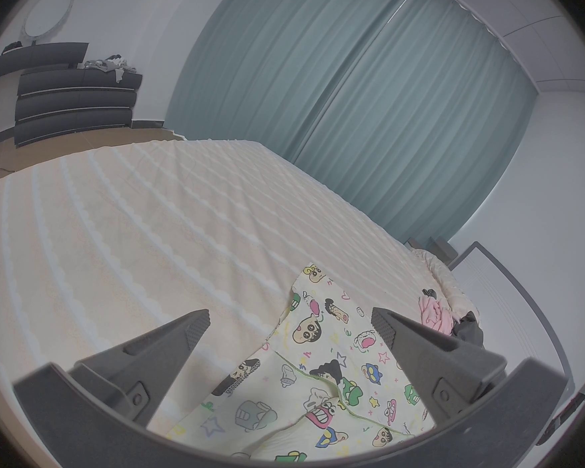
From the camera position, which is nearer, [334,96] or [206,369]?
[206,369]

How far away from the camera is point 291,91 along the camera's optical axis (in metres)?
1.141

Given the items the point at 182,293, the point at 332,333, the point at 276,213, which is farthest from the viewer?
the point at 276,213

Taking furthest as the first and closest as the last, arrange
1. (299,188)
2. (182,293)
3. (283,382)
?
1. (299,188)
2. (182,293)
3. (283,382)

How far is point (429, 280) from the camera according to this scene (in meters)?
0.872

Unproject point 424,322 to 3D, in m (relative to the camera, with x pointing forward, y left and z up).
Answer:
(0.473, -0.455, -0.308)

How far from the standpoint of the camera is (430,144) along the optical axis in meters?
1.075

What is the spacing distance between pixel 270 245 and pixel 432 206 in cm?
169.4

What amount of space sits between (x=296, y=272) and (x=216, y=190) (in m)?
0.285

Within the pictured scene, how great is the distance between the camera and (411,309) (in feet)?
1.641

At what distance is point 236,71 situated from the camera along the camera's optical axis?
112.2cm

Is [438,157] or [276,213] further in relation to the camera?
[438,157]

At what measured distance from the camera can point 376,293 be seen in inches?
18.10

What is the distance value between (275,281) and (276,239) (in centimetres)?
12.2

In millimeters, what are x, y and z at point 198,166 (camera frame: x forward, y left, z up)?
(460, 285, 203)

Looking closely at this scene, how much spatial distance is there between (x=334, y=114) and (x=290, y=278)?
1.360m

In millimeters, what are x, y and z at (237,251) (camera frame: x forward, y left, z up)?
(310, 101, -33)

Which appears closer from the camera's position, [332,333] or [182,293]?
[182,293]

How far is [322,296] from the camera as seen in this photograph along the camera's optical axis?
0.336 metres

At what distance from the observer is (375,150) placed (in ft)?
3.999

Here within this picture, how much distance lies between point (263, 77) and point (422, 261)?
6.404 ft

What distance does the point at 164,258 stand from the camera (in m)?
0.219

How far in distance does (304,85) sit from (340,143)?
55.9cm
